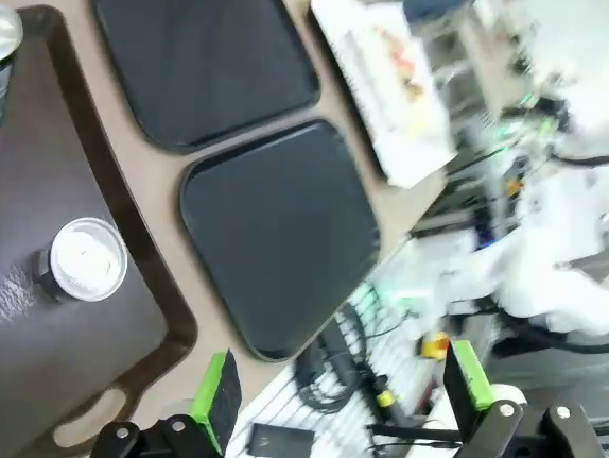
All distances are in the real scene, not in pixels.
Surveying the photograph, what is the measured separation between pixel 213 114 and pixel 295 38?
255 mm

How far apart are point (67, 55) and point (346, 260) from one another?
0.489 meters

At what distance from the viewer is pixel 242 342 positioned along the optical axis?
438 mm

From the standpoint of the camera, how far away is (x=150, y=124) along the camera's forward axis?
0.387 meters

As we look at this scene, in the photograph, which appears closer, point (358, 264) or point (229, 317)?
point (229, 317)

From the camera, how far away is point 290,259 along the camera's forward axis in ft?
1.702

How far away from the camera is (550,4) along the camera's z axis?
2.421 metres

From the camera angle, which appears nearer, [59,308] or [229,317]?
[59,308]

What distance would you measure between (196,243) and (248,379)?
0.175 meters

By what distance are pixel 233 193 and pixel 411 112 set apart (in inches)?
20.89

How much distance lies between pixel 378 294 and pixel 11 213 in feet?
2.729

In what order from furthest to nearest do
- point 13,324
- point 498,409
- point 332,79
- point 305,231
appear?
point 332,79, point 305,231, point 13,324, point 498,409

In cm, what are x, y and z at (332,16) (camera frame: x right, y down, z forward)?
(5.0, -40.6, 65.6)

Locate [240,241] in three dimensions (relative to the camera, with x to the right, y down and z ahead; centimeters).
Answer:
(-7.8, 1.5, 45.7)

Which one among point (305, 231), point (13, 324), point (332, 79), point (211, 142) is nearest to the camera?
point (13, 324)

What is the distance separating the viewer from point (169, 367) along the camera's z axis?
340 millimetres

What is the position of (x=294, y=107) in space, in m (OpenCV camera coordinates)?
(-0.017, -0.189, 0.577)

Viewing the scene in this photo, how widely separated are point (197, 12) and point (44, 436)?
1.717ft

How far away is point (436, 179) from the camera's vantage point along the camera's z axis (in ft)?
3.252

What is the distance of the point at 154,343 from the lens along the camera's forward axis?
349 millimetres

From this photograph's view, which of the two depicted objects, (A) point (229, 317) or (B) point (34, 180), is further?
(A) point (229, 317)

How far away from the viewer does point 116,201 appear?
1.115 feet

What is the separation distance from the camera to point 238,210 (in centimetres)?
46.3
